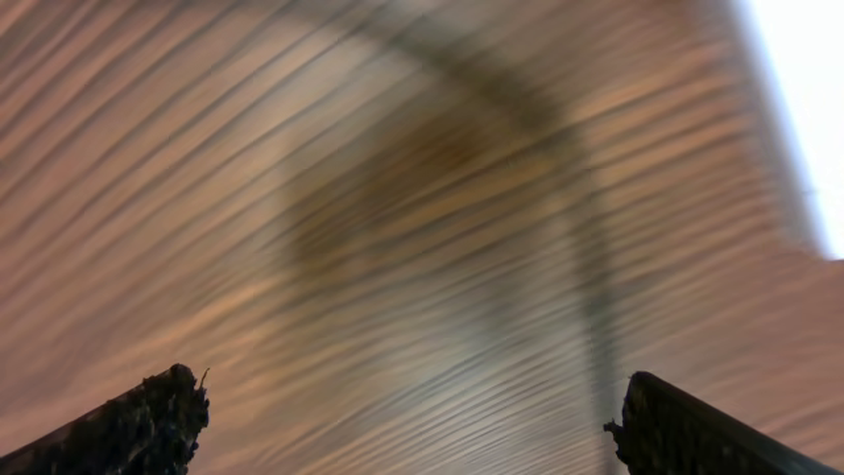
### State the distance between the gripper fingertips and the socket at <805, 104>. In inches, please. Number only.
5.6

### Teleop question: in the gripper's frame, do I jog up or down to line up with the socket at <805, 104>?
up

